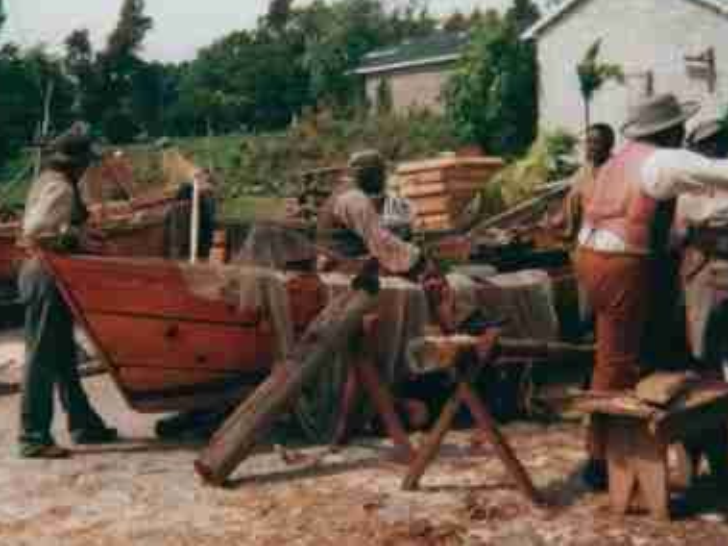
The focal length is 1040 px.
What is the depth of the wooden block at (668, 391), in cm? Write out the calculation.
Opposite edges: (633, 389), (690, 388)
Actual size ≈ 27.1 cm
Apparent size = √((690 - 633)² + (389 - 388)²) = 57 px
Distance from the camera = focal length · actual size / apparent size = 1040 · 27.1 / 57 = 494.5 cm
